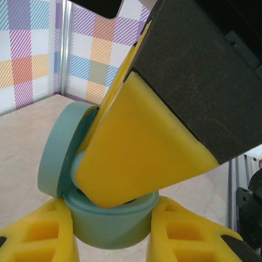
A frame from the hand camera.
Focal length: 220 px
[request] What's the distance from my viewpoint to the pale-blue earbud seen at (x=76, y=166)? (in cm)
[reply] I'd estimate 7.3 cm.
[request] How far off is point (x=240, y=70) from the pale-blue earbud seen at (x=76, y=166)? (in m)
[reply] ~0.056 m
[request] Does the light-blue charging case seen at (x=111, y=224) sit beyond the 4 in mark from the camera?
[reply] No.
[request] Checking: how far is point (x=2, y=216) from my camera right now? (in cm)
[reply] Point (x=2, y=216) sits about 37.8 cm away.
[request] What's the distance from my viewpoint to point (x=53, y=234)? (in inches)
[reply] About 2.8 in from the camera.
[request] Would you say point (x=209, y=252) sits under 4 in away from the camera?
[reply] Yes.
